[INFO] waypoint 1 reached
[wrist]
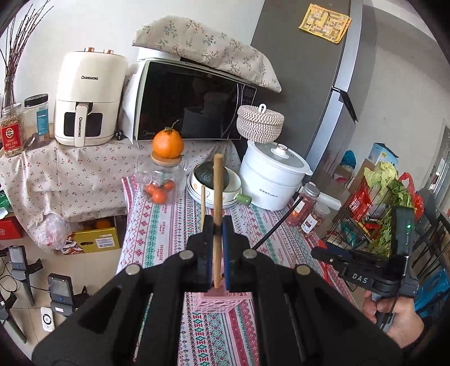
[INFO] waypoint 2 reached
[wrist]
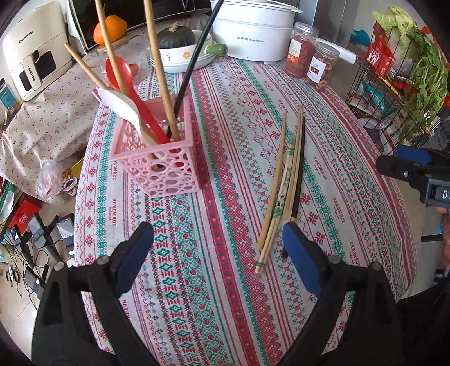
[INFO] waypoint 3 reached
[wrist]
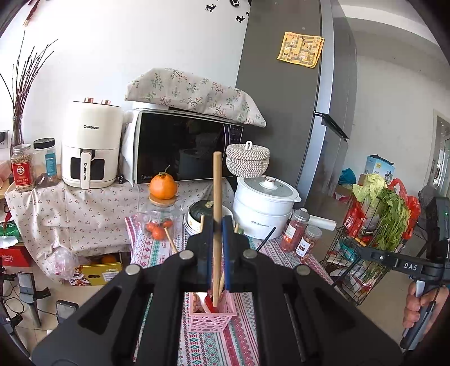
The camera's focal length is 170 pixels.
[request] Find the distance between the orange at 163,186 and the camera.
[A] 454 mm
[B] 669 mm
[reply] [A]
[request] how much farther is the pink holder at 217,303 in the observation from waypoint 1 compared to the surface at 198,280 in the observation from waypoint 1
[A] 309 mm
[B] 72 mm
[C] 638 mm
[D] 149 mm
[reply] [D]
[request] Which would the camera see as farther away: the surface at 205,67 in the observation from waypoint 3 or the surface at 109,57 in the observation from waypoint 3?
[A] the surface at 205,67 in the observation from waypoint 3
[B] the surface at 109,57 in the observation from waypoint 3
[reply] [A]
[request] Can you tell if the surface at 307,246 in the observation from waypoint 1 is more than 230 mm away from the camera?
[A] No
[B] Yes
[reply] [B]
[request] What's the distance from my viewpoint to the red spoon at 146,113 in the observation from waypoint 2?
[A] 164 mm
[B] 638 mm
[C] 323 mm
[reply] [A]
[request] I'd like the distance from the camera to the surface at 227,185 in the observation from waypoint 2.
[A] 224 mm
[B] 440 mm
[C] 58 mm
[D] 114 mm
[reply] [A]
